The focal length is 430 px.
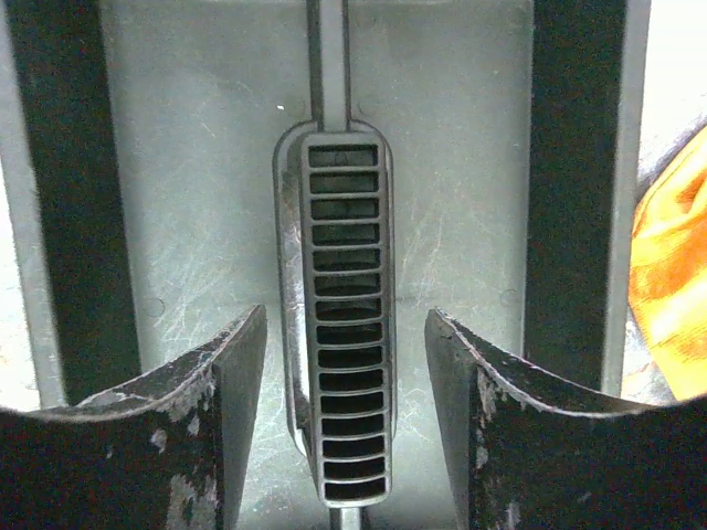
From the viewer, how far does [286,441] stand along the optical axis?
0.201 m

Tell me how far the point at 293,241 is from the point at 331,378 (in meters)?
0.065

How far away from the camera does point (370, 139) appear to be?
0.134 metres

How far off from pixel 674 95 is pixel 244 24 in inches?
7.57

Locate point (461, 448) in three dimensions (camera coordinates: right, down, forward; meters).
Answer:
(0.026, 0.043, 0.103)

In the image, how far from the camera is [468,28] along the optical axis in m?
0.182

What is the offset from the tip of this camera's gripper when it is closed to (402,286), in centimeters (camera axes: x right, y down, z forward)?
(2.5, -0.9, 4.6)

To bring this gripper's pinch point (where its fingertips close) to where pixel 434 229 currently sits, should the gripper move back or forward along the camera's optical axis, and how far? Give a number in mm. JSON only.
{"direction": "forward", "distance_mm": 44}

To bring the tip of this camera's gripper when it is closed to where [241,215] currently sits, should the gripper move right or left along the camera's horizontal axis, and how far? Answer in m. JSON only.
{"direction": "left", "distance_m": 0.045}

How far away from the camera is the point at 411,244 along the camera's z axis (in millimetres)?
193

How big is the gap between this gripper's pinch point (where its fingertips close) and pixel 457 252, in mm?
73

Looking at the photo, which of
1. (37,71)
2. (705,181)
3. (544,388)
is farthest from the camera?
(705,181)

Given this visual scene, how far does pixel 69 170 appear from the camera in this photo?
5.58 inches

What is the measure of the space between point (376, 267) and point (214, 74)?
107mm

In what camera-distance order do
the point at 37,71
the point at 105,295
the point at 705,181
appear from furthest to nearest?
1. the point at 705,181
2. the point at 105,295
3. the point at 37,71

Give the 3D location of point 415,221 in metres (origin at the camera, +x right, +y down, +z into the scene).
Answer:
(0.028, -0.020, 0.192)

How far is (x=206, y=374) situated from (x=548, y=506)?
0.219 ft

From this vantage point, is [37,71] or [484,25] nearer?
[37,71]

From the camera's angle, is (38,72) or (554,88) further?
(554,88)

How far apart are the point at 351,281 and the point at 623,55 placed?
0.377 ft

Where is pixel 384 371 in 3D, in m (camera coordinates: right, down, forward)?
(0.011, 0.034, 0.142)

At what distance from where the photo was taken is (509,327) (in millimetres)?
204

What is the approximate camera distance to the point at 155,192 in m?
0.178

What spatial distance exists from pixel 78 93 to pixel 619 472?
181mm

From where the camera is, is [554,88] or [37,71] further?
[554,88]

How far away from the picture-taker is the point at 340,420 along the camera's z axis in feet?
0.478

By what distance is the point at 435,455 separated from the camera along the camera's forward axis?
0.210 metres
